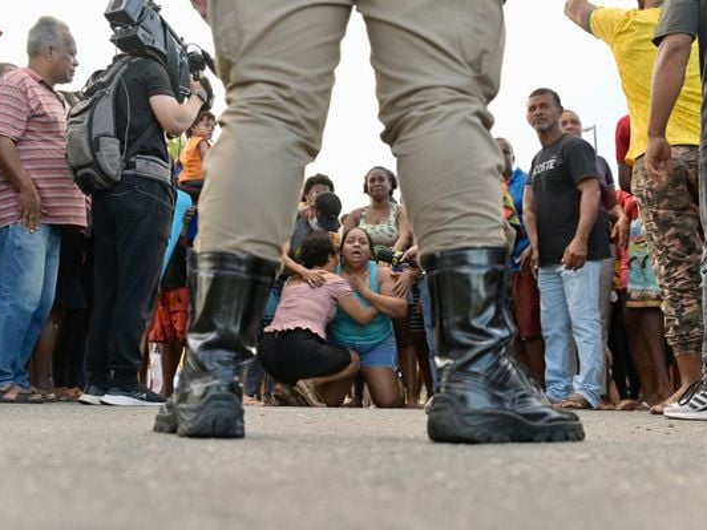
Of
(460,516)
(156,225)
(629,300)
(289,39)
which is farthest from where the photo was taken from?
(629,300)

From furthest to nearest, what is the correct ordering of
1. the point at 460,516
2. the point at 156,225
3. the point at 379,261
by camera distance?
the point at 379,261 → the point at 156,225 → the point at 460,516

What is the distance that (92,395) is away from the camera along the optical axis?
3917 millimetres

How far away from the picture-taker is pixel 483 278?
67.0 inches

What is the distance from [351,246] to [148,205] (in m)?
1.90

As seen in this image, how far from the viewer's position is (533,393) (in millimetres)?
1673

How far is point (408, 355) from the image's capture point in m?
6.16

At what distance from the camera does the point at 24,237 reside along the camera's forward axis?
4216 mm

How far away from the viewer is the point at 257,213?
170cm

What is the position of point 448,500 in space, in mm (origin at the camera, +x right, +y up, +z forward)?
(87, -216, 864)

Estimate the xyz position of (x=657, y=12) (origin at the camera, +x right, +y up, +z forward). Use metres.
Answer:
(1.33, 1.10, 4.12)

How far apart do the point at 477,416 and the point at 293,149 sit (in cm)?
59

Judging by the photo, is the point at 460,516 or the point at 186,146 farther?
the point at 186,146

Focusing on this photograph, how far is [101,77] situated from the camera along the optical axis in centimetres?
411

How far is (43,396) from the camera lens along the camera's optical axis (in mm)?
4271

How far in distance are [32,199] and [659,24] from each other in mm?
2711

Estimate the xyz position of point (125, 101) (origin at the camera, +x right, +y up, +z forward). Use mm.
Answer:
(-977, 701, 4014)

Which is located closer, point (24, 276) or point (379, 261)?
point (24, 276)

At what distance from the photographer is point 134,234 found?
12.8 ft

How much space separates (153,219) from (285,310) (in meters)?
1.55

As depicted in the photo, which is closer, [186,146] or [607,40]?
[607,40]

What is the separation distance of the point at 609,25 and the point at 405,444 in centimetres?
316

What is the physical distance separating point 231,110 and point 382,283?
3.94m
